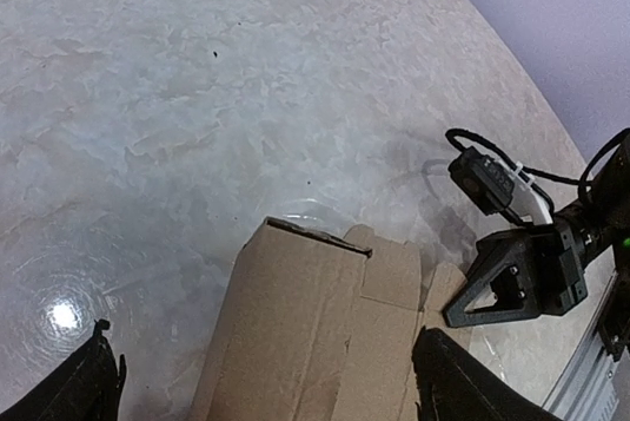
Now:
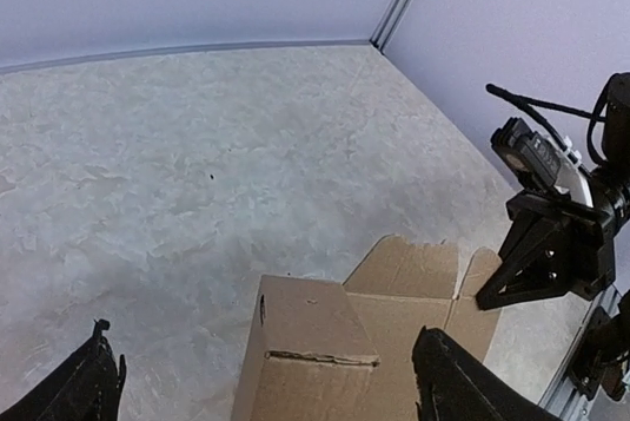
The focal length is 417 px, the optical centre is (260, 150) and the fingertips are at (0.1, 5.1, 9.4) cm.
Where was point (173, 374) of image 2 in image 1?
[154, 316]
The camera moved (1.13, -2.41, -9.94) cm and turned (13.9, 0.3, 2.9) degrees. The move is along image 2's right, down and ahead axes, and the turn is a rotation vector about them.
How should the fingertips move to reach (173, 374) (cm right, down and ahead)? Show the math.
Same point in image 1: (154, 316)
Lens distortion: too large to triangulate
Depth: about 31.0 cm
Right of the camera: about -7.3 cm
Down from the camera: about 18.8 cm
Offset = (right, down, depth) - fingertips = (-7.3, 18.8, 31.0) - (0.1, 5.1, 9.4) = (-7.4, 13.7, 21.6) cm
Would the fingertips close on that exact spot? no
